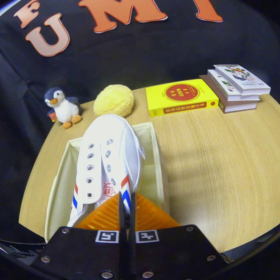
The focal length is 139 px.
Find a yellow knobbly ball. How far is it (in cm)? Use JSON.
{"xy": [114, 100], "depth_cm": 47.6}
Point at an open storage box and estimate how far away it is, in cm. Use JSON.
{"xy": [158, 165], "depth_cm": 18.3}
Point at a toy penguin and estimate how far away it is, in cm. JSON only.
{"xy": [62, 106], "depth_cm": 57.3}
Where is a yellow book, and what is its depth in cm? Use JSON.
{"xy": [180, 97], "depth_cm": 46.5}
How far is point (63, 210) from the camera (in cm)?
21.0
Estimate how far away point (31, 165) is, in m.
0.859
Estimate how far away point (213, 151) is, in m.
0.323
